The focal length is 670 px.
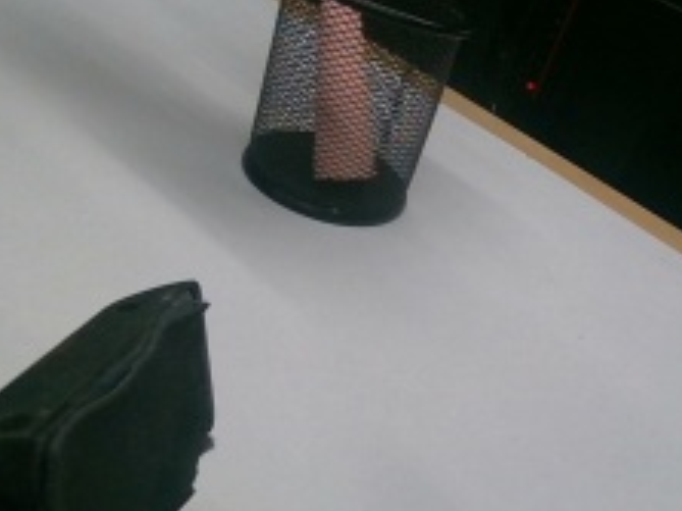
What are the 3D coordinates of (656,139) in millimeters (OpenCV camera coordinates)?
(791, -294, 1580)

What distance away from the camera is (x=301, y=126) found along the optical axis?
0.967 ft

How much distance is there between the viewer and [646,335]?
0.307 meters

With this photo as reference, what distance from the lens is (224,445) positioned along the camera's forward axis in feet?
0.640

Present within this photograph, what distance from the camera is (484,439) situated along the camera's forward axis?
222 mm

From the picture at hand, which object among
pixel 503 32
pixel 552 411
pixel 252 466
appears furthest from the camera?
pixel 503 32

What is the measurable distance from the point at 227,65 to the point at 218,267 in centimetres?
21.3

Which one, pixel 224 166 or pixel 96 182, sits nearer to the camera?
pixel 96 182

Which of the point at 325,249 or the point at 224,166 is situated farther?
the point at 224,166

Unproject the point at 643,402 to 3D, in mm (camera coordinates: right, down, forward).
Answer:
(126, 62, 261)

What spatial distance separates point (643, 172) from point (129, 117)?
1.561 m

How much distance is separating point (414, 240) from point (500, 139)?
0.193 m

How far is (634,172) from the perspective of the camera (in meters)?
1.639

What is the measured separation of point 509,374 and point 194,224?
140mm

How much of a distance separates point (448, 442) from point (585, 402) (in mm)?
71

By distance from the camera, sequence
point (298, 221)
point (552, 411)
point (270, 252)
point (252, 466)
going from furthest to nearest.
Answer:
point (298, 221) → point (270, 252) → point (552, 411) → point (252, 466)

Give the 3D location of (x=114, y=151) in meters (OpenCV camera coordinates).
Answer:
(-0.097, -0.045, 0.310)

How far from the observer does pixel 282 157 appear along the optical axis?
1.001 feet

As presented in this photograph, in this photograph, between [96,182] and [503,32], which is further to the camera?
[503,32]

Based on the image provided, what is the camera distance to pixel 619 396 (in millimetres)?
260

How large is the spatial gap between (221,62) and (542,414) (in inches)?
11.99

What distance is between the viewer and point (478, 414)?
0.759ft

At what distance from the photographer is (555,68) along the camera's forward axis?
5.945 feet
